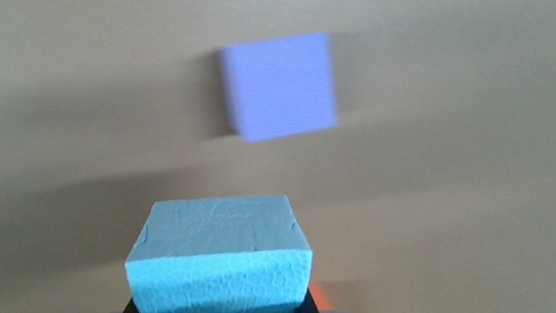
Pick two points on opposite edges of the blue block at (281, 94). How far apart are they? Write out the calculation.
Physical size ≈ 5.8 cm
Edges: (273, 40), (287, 134)
Size in the image = √((287 − 273)² + (134 − 40)²) = 95 px
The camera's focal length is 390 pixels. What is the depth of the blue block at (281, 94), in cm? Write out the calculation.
Distance = focal length × physical size ÷ size in the image = 390 × 5.8 ÷ 95 = 23.8 cm
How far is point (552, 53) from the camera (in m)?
0.33
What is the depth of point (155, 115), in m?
0.29
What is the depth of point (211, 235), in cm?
13.5
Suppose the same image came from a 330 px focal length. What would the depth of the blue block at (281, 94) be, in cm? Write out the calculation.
Distance = focal length × physical size ÷ size in the image = 330 × 5.8 ÷ 95 = 20.1 cm
